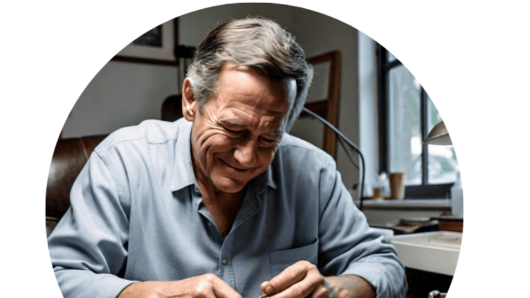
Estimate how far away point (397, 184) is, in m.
1.875
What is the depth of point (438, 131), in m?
0.896
